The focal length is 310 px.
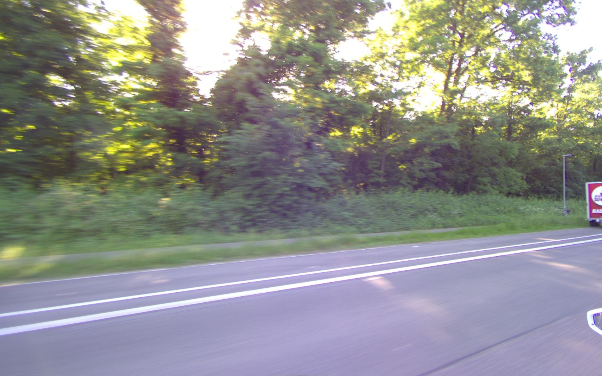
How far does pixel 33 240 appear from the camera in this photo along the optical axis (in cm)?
928

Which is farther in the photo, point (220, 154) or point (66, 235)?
point (220, 154)

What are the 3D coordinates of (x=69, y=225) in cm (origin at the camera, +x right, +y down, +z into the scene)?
(-743, 106, 982)

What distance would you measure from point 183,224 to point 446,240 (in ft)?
31.9

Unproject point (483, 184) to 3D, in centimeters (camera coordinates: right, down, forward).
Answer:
(1550, -46, 2654)

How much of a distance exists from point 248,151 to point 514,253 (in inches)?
380

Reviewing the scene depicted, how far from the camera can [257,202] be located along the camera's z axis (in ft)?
43.7

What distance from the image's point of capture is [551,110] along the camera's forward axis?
3841 cm

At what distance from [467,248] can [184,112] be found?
1236 centimetres

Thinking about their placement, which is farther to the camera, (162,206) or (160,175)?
(160,175)

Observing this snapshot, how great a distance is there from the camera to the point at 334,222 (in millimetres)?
14660

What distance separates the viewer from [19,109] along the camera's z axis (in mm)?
14522

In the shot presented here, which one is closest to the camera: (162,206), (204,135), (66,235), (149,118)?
(66,235)

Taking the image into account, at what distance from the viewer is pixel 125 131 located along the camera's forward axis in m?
14.1

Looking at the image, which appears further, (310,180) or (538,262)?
(310,180)

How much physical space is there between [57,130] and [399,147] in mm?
19262

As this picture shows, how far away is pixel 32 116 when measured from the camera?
12.8 m

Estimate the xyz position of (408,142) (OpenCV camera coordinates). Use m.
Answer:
(6.91, -3.01, 20.27)

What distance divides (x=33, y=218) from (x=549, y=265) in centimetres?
1417

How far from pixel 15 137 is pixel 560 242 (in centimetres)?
2169

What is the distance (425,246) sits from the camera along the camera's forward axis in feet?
30.3

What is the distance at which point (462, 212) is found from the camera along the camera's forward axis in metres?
19.9

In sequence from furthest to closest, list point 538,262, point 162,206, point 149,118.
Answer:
point 149,118 → point 162,206 → point 538,262
